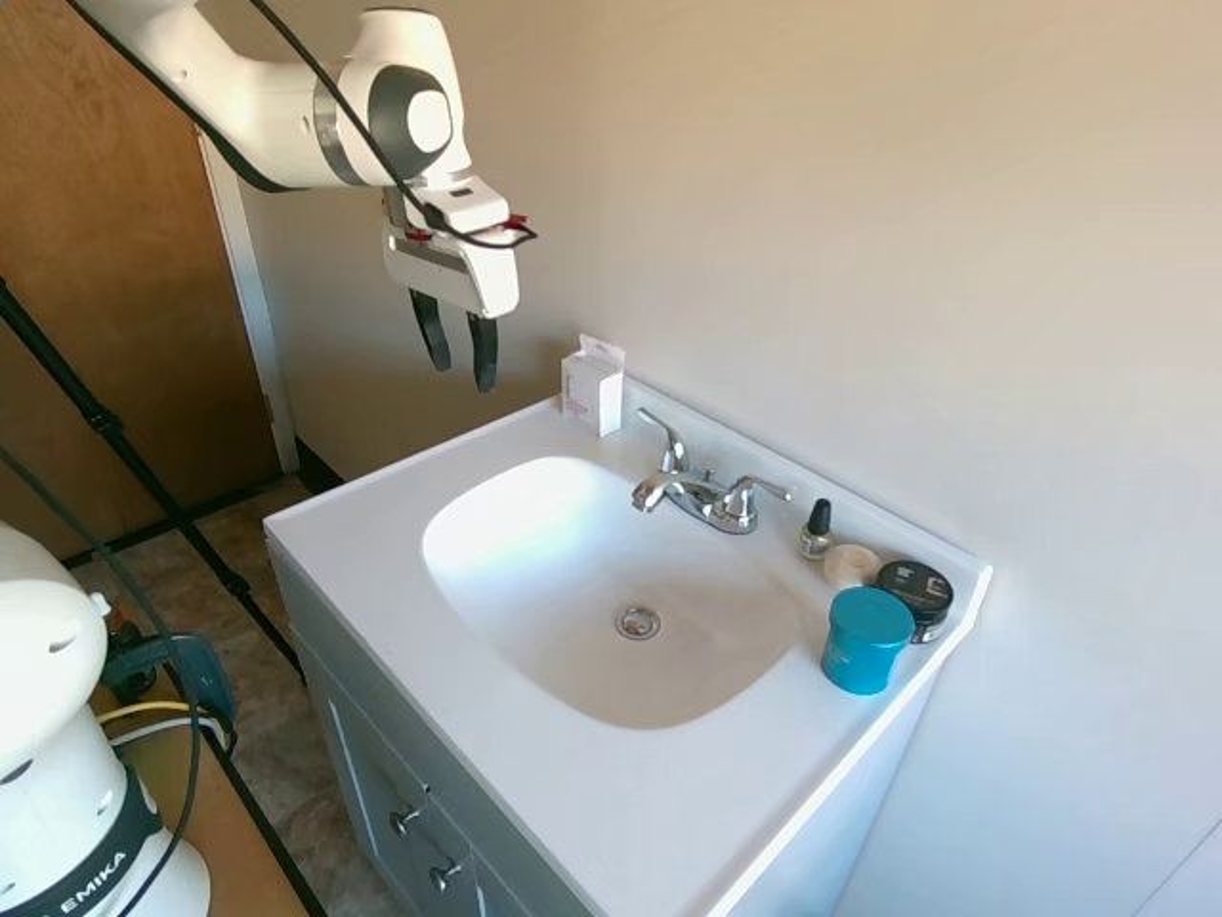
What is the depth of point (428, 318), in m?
0.818
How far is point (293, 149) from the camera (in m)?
0.589
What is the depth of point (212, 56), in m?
0.535
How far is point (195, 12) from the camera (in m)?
0.423
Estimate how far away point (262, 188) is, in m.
0.634
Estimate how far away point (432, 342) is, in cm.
83.2
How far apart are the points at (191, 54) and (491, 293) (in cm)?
28.2
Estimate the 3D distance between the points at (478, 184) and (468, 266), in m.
0.081
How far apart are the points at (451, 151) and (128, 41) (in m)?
0.264
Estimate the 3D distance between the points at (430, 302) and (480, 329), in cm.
10.0
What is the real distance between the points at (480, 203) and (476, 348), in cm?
14.9
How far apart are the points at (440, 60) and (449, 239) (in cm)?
14.9
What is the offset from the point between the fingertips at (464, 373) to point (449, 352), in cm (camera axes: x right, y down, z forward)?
-2.2, -2.7, 2.4
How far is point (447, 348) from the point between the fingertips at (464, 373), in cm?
4.4
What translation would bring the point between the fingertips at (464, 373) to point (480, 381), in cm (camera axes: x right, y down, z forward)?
2.4, 1.3, -4.2
